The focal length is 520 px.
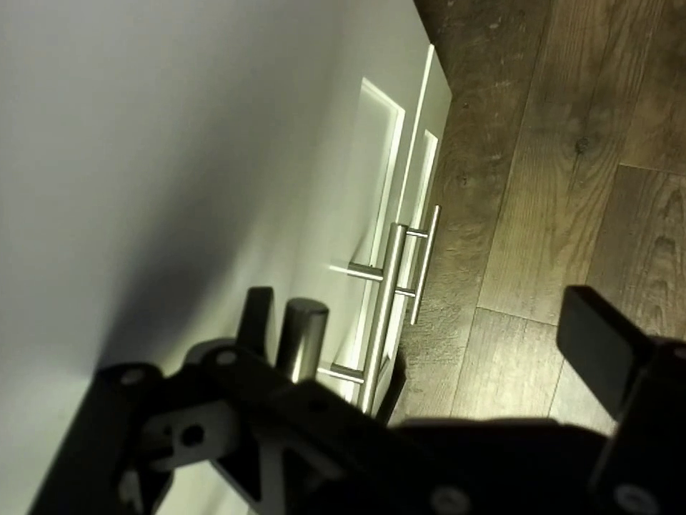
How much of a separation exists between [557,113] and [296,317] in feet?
2.723

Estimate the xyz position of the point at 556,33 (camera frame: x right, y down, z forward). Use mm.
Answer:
(334, -351, 837)

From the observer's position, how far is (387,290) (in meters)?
0.370

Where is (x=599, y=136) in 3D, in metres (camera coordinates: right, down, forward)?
(0.402, -0.189, 0.838)

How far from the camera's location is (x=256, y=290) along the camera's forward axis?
0.497 feet

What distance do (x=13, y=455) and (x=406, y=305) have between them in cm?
69.5

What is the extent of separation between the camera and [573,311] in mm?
156

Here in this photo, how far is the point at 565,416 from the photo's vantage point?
0.907m

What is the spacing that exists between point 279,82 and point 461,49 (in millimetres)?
785

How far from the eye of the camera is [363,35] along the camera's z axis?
276mm

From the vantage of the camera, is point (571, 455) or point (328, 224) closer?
point (571, 455)

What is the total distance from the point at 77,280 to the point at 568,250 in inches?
34.61

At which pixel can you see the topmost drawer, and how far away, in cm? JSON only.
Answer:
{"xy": [150, 172], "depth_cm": 11.5}

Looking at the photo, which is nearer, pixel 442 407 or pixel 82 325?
pixel 82 325

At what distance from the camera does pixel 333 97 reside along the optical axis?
0.247m

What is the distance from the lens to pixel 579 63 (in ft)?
2.733

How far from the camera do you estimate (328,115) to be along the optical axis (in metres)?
0.245

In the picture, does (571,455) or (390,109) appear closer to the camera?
(571,455)
